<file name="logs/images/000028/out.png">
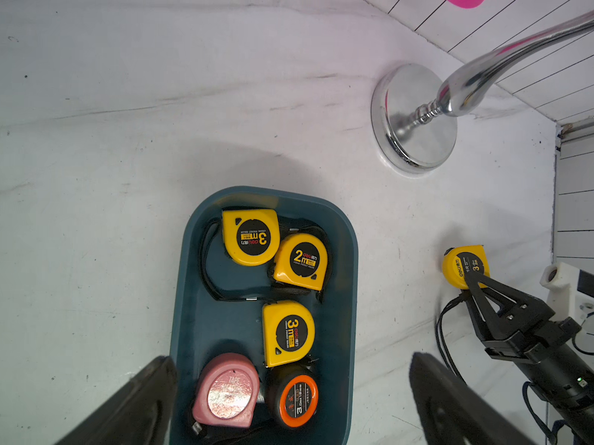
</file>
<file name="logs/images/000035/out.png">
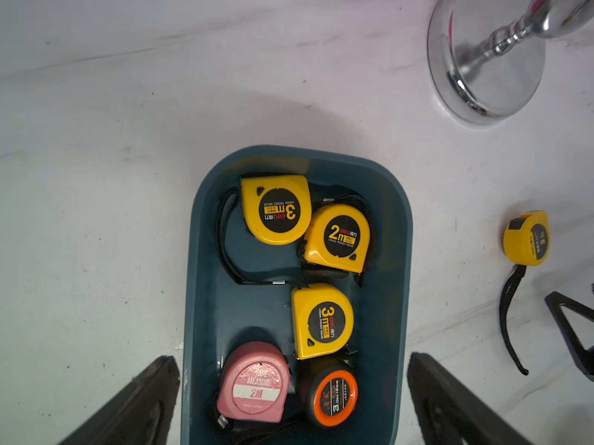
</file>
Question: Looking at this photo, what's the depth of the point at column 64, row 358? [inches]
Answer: 7.2 inches

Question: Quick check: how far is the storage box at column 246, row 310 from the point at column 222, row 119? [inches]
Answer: 6.3 inches

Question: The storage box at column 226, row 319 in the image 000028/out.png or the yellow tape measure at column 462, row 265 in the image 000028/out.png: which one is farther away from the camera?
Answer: The yellow tape measure

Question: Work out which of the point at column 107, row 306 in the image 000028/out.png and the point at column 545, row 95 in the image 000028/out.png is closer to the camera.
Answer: The point at column 107, row 306 in the image 000028/out.png

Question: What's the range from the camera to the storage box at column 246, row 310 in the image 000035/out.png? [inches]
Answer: 8.8 inches

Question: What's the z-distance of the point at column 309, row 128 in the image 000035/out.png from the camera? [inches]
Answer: 9.3 inches

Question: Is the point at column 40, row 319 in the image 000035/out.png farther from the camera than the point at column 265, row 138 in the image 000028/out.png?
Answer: No

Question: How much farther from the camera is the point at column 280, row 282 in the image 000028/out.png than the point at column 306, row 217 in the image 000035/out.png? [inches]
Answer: 2.5 inches

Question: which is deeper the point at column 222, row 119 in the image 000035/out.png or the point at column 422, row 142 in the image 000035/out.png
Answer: The point at column 422, row 142 in the image 000035/out.png

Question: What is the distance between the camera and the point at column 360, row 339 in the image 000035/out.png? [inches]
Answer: 9.5 inches

